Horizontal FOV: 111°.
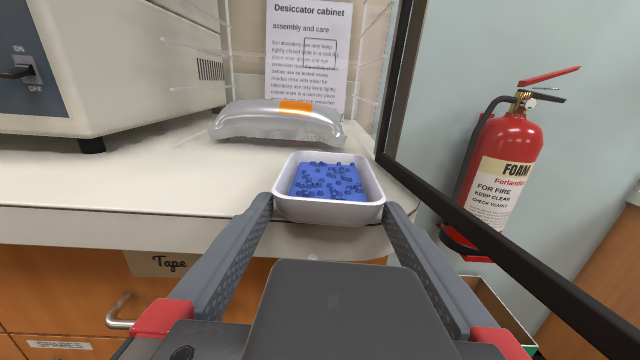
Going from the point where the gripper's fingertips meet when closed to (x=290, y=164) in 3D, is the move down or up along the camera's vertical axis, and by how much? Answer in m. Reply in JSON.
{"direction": "up", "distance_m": 0.035}

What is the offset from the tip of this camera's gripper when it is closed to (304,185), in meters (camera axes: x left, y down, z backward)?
(0.018, -0.016, -0.011)

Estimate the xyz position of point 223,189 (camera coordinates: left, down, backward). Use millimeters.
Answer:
(87, 9, -201)

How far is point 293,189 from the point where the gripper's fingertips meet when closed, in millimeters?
31

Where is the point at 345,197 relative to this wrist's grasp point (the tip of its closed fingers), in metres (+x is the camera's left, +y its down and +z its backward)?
(-0.013, -0.007, -0.001)

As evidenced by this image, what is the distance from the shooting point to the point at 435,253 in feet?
0.349

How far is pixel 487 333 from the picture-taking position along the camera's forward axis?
0.068 meters

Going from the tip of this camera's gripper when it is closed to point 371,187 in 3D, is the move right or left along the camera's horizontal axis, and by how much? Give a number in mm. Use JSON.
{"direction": "right", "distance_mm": 36}

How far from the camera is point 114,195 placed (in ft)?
0.589

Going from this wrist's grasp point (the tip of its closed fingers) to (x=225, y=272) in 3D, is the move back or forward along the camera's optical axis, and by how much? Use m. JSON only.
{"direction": "back", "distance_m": 0.081}

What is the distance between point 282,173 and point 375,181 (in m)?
0.075

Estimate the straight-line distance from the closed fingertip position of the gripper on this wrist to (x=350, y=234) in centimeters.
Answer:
2.9

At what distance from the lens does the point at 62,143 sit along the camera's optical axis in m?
0.286

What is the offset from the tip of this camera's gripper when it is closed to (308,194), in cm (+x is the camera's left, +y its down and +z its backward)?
(1.4, -1.0, 0.4)

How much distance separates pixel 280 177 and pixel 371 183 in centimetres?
7.5

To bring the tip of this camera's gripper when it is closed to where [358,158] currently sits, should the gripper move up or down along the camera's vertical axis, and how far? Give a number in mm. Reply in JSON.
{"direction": "up", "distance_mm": 43}

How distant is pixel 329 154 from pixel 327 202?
4.20 inches

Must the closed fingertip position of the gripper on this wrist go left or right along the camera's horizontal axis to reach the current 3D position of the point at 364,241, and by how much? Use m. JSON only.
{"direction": "right", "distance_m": 0.029}

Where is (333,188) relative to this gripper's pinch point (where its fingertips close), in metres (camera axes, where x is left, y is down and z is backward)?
(-0.004, -0.014, -0.006)

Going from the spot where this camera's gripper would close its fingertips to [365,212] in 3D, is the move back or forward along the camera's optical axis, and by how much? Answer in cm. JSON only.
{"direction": "back", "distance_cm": 2.0}
